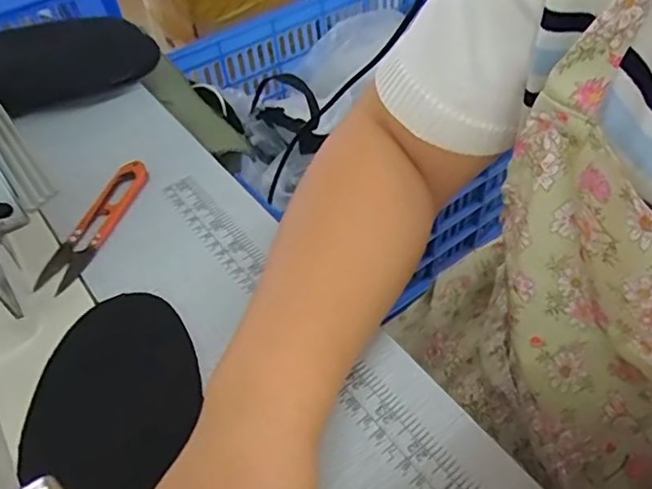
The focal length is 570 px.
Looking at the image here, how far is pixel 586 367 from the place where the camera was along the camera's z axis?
318 mm

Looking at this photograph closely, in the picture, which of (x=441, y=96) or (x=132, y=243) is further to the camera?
(x=132, y=243)

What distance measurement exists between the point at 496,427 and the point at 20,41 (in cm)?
49.6

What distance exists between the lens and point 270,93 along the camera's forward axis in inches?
36.24

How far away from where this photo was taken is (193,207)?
0.416m

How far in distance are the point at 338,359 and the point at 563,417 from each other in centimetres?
14.6

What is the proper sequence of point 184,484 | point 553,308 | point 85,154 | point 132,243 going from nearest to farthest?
1. point 184,484
2. point 553,308
3. point 132,243
4. point 85,154

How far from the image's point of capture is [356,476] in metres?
0.287

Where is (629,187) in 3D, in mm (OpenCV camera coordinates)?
(123, -23, 225)

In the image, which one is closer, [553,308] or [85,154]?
[553,308]

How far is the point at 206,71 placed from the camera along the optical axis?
869 millimetres

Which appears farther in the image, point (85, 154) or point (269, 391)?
point (85, 154)

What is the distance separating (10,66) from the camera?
455 millimetres

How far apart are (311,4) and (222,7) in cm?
53.9

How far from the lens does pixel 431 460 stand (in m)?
0.289

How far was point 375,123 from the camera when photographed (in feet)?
1.116

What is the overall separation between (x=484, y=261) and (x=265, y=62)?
22.02 inches

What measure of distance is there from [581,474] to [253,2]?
1358mm

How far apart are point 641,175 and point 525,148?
0.062 metres

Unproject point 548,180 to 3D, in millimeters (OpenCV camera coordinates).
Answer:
(111, -32, 279)

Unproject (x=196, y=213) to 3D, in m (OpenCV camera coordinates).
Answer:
(-0.092, -0.022, 0.413)

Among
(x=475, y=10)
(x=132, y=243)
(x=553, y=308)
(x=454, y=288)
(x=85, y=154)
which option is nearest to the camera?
(x=475, y=10)

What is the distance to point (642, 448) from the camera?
0.310m
